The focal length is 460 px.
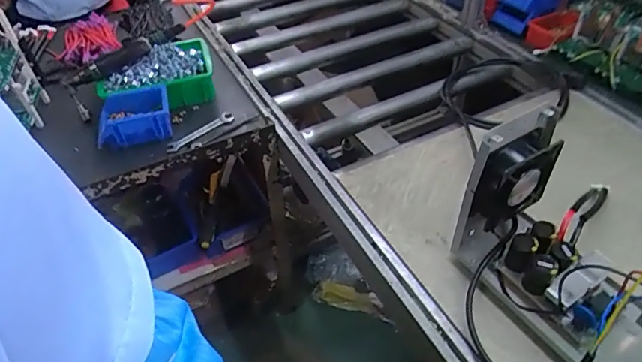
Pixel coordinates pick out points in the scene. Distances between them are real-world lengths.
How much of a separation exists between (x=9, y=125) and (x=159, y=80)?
84.8 cm

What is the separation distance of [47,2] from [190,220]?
3.865 ft

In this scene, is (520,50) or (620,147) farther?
(520,50)

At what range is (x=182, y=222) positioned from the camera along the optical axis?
1.151m

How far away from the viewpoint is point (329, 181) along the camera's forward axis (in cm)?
87.3

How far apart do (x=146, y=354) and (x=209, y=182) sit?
1.067 metres

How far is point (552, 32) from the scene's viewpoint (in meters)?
1.107

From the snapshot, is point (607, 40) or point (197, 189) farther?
point (197, 189)

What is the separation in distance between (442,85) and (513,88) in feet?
0.548

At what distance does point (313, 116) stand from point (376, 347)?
0.712 metres

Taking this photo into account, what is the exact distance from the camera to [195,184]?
1.325 m

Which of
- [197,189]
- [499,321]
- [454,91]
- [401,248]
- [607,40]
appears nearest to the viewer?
[499,321]

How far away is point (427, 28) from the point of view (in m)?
1.330

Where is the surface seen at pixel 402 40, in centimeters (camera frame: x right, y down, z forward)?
(23.6, -40.6, 133.7)

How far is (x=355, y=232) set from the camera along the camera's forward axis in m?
0.778

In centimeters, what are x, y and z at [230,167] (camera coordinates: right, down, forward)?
(-25.2, -3.7, 128.6)

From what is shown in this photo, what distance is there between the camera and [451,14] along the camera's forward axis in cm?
131.5

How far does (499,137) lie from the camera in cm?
58.0

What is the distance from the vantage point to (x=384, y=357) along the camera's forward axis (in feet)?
4.374

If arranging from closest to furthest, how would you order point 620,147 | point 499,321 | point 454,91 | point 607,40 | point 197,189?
point 499,321
point 620,147
point 607,40
point 454,91
point 197,189

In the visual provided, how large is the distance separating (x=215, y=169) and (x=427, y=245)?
70.6cm

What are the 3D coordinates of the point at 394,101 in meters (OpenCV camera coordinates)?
(0.173, -0.187, 1.076)

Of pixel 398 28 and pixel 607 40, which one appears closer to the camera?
pixel 607 40
